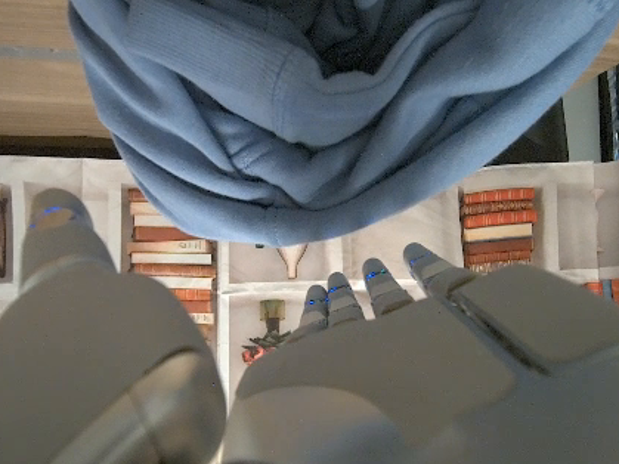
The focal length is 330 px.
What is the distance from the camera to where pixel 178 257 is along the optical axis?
510 mm

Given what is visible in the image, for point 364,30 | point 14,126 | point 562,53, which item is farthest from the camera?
point 14,126

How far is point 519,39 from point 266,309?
0.46 m

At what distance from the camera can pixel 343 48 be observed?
160mm

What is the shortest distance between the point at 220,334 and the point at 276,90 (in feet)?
1.47

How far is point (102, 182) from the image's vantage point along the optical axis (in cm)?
49.2

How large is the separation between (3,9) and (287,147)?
0.27 m

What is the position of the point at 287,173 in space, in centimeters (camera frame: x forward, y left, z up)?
(16.3, 1.2, 2.6)

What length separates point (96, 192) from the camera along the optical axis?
49.0 centimetres

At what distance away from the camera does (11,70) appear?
0.32 m

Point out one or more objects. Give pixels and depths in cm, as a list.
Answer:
- hoodie (330,84): 13.0 cm

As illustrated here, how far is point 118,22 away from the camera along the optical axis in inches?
5.47

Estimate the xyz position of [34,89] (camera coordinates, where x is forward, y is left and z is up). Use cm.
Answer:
(35.8, 31.9, 15.2)

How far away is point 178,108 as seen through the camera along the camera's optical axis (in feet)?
0.50

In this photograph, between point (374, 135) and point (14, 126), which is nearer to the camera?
point (374, 135)

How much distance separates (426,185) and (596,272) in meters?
0.64

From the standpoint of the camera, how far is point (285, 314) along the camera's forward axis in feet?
1.73
